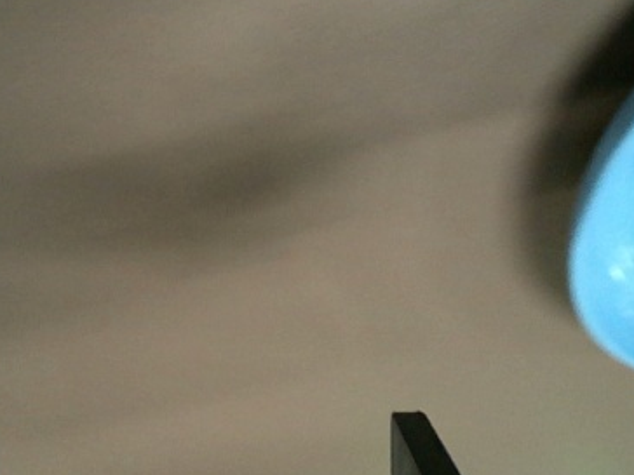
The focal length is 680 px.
What's the z-distance of the spot at (300, 362) from the camera? Answer in a sentence. Answer: The depth of the spot at (300, 362) is 27.5 cm.
what is distance of the spot at (263, 378) to the camera
Answer in a sentence. Answer: The spot at (263, 378) has a depth from the camera of 27.9 cm.
For the spot at (185, 199) and the spot at (33, 425), whose distance to the camera is larger? Answer in a sentence. Answer: Looking at the spot at (185, 199) and the spot at (33, 425), the one further back is the spot at (33, 425).
What distance separates the spot at (546, 147) from the camera? Answer in a sentence. Answer: The spot at (546, 147) is at a depth of 21.6 cm.
Could you estimate how far the spot at (23, 327) is from the camera? Answer in a sentence. Answer: From the viewpoint of this photo, the spot at (23, 327) is 23.8 cm away.
How far away does the spot at (70, 334) sit from the point where this was shot? Answer in a sentence. Answer: Seen from the camera, the spot at (70, 334) lies at a depth of 24.4 cm.
